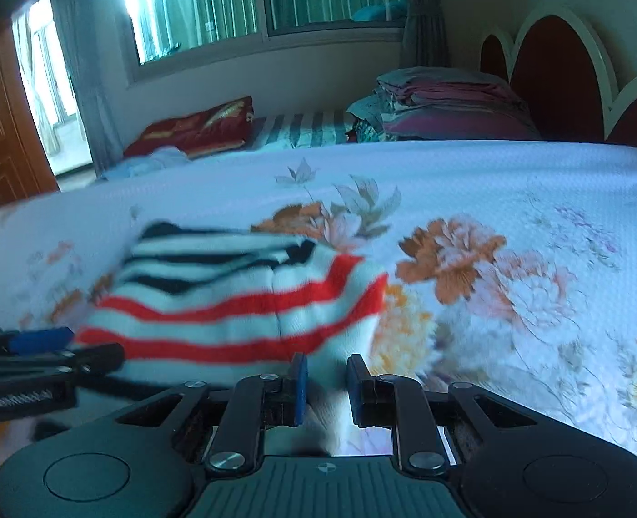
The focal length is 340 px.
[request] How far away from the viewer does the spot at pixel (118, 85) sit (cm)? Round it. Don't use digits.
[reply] One hundred sixty-one centimetres
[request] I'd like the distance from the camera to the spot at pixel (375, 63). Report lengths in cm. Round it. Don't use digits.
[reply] One hundred fifty-eight centimetres
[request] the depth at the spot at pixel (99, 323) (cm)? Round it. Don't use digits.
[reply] Twenty-one centimetres
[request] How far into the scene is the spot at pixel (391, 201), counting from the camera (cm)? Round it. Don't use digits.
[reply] Thirty-six centimetres
